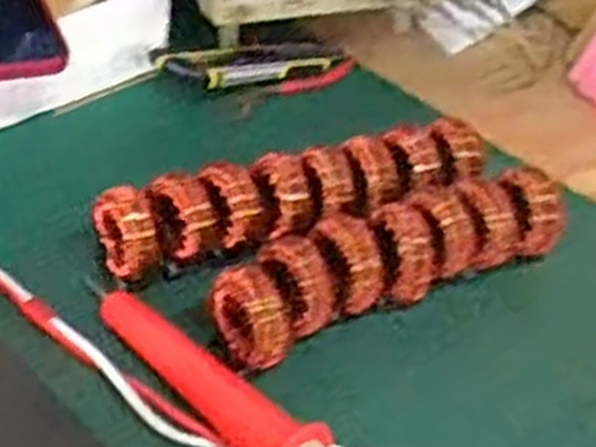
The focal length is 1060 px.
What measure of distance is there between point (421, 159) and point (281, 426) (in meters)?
0.222

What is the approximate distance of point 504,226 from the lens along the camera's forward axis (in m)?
0.639

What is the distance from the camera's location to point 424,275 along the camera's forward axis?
2.050 ft

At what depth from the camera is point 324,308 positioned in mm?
579

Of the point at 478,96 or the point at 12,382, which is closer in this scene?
the point at 12,382

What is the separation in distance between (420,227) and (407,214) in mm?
11

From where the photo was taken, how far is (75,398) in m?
0.539

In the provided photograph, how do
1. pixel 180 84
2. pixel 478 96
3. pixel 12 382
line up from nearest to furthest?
1. pixel 12 382
2. pixel 180 84
3. pixel 478 96

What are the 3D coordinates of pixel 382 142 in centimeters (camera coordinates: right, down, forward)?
(5.1, -5.0, 66.9)

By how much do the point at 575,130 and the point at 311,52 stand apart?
0.670 ft

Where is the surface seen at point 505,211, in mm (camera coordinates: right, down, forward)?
(118, -7, 637)

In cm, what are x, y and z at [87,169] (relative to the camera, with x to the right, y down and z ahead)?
(-14.3, -3.6, 70.8)

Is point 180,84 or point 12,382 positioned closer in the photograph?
point 12,382

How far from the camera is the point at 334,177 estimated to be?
2.113ft

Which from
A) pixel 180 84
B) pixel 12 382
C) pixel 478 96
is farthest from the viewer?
pixel 478 96

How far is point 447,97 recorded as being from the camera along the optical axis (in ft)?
2.978

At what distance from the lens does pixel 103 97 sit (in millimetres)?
731

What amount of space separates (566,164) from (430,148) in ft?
0.589

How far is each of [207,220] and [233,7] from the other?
243 mm

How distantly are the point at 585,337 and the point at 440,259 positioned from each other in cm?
12.2

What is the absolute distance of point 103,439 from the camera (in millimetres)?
522

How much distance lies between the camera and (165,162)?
2.407ft
